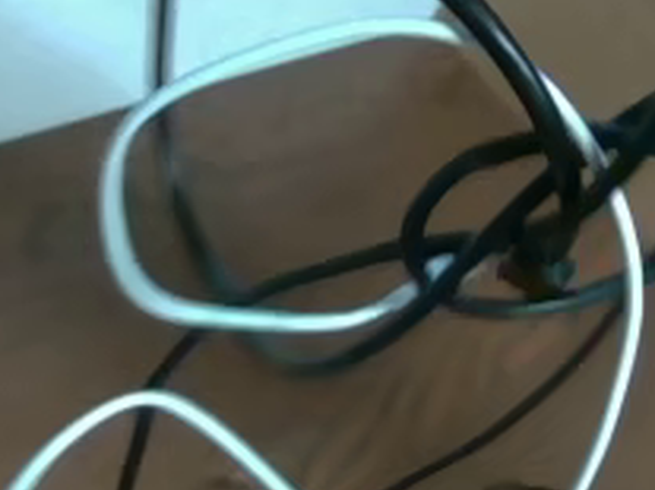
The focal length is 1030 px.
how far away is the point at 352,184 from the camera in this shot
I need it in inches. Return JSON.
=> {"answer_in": 35}
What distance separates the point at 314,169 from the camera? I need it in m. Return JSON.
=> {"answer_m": 0.89}
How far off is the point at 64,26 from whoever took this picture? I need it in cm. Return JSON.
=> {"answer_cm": 71}
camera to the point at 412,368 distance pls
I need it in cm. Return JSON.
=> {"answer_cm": 79}
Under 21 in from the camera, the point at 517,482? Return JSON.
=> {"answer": false}
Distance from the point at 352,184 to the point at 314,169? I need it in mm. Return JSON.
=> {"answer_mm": 36}
